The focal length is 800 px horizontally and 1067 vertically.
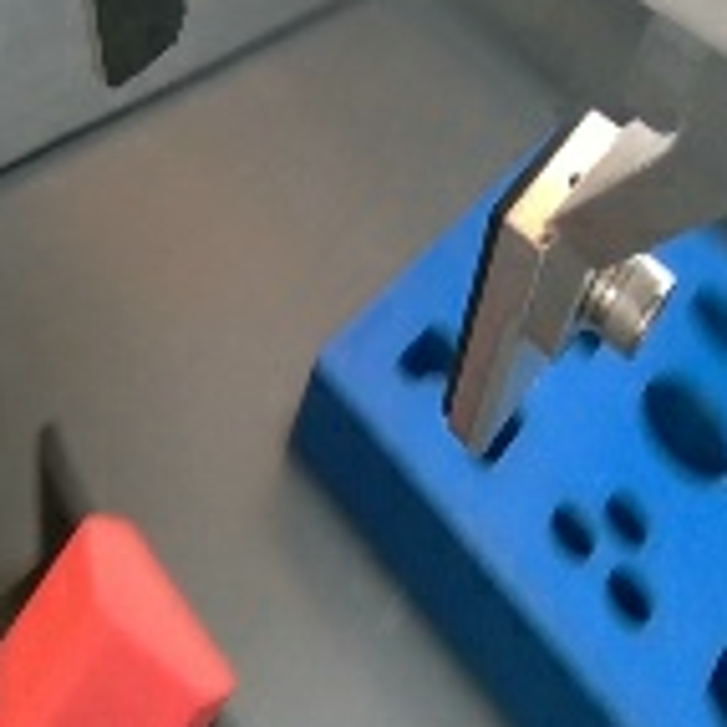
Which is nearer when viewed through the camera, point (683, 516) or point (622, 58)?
point (683, 516)

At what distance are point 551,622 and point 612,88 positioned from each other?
33.4cm

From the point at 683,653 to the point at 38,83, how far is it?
350 millimetres

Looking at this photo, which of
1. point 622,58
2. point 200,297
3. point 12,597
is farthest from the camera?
point 622,58

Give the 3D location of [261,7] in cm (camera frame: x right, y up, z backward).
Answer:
(-6.4, 16.8, -49.4)

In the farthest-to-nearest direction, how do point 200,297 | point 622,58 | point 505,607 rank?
point 622,58
point 200,297
point 505,607

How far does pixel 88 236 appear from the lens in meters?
0.381

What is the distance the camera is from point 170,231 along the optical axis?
1.313ft

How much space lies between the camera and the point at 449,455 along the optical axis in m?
0.322

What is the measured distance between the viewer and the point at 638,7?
522 mm

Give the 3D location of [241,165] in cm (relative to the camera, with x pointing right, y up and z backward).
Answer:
(-6.9, 8.4, -44.1)

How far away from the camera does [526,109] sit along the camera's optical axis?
1.816ft

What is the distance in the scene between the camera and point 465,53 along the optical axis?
56.4 centimetres

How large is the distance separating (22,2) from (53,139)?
53mm

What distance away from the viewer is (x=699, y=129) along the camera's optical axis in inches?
3.57

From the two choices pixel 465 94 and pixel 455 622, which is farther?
pixel 465 94

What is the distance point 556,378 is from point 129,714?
8.92 inches

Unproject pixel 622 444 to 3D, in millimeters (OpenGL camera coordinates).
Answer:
(109, -26, -355)

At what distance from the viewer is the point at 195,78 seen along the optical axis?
0.464 metres

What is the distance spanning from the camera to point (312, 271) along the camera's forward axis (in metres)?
0.418

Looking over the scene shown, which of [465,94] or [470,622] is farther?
[465,94]

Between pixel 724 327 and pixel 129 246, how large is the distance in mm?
304

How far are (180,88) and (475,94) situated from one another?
0.202 m
